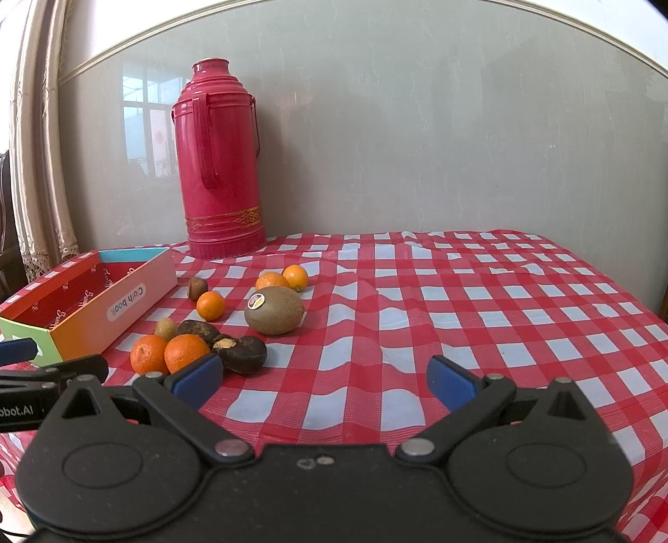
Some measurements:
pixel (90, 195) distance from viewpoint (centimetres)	64.9
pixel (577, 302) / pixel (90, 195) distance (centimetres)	104.7
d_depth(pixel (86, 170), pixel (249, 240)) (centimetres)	9.4
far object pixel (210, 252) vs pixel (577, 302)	pixel (210, 252)
